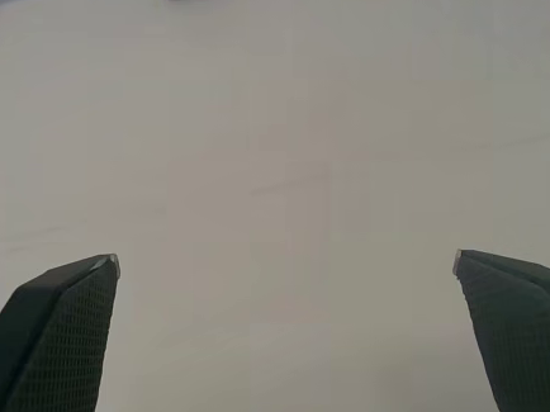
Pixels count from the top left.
- the point at <497, 370> camera distance (cm): 8.9
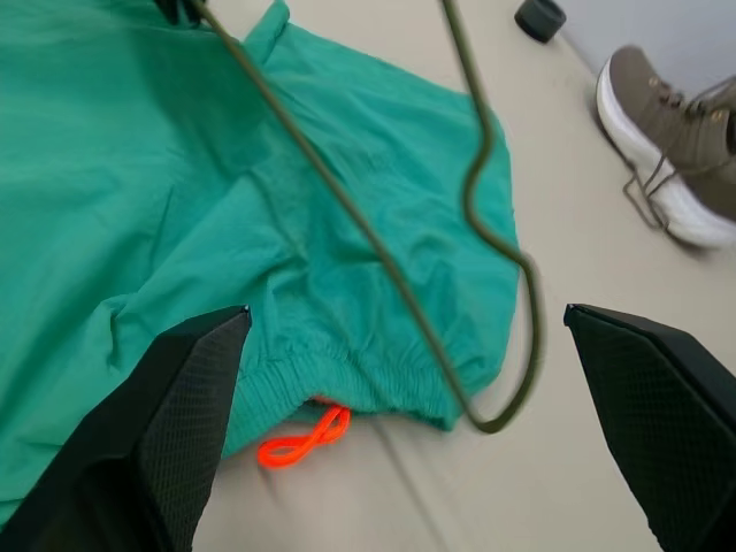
- the point at <27, 430> camera distance (cm): 14.8
